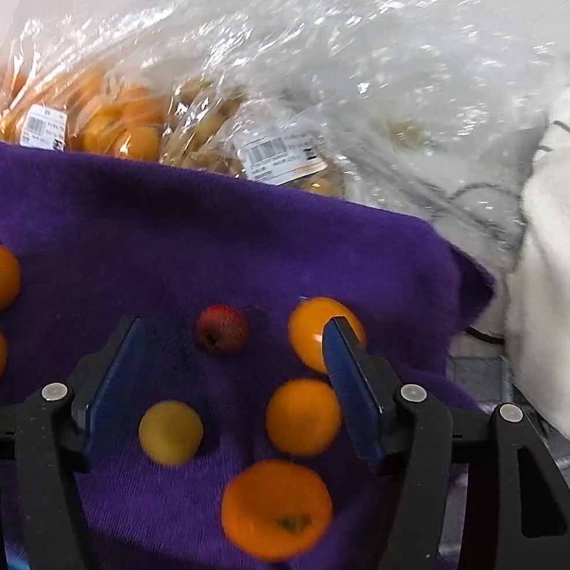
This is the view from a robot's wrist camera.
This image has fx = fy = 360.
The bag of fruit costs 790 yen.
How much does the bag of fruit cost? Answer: 790 yen
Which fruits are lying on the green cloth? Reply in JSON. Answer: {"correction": "the cloth is purple, not green", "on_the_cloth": ["several round orange fruits", "a yellowish round fruit", "a small red round fruit"]}
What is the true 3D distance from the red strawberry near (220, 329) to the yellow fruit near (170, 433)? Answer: 52 millimetres.
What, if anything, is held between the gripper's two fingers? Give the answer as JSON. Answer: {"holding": null, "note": "the fingers are open and nothing is gripped between them"}
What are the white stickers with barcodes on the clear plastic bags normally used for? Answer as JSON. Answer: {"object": "barcode label", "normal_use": "identifying and pricing a product when it is scanned at a shop"}
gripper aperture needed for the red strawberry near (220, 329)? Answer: 24 millimetres.
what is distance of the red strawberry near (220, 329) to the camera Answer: 156 millimetres.
